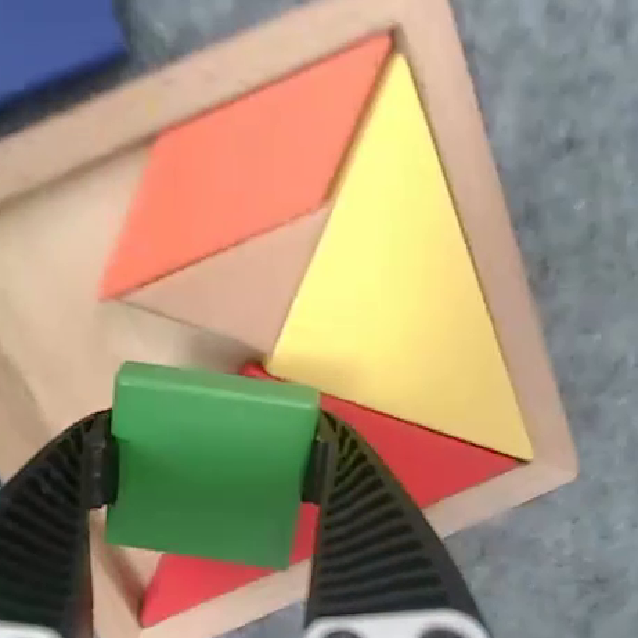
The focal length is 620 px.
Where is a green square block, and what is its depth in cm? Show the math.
Position in the image: (215, 446)
Endpoints: (119, 451), (301, 478)
Apparent size = √((301 - 119)² + (478 - 451)²) = 184 px
Real size ≈ 3.6 cm
Depth = focal length · real size / apparent size = 620 · 3.6 / 184 = 12.1 cm
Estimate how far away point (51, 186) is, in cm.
13.4
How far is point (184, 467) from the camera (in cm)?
12.1
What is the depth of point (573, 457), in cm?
16.3
